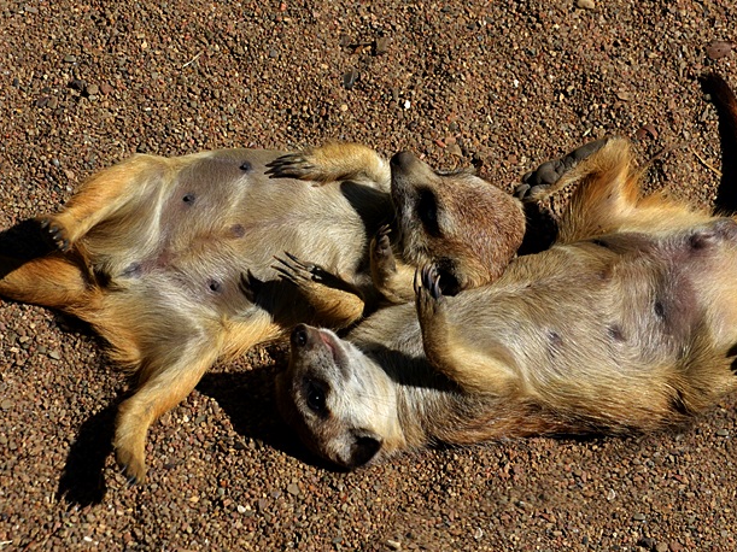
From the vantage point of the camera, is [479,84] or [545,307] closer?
[545,307]

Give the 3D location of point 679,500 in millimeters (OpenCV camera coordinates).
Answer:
(1253, 906, 3501)

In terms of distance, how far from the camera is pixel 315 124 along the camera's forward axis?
3.97 meters

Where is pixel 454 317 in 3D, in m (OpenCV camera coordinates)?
(0.34, 0.17, 3.47)

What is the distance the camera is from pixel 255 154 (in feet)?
12.0

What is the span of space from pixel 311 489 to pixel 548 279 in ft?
4.17

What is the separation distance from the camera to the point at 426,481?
3.51 metres

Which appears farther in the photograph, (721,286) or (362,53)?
(362,53)

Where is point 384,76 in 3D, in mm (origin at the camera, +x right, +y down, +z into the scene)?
(73, -937, 4049)

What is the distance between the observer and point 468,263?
3548 millimetres

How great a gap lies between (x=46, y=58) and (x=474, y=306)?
218cm

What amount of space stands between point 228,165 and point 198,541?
4.91 ft

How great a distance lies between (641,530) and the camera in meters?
3.44

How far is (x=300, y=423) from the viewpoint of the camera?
3339mm

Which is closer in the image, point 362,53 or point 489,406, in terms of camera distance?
point 489,406

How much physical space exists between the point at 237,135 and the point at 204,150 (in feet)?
0.55

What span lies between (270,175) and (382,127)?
0.68 metres

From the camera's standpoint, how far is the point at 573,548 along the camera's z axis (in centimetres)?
337

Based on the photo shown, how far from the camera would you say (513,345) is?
3.44m

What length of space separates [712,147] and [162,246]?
2560 millimetres

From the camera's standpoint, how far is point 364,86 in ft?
13.2
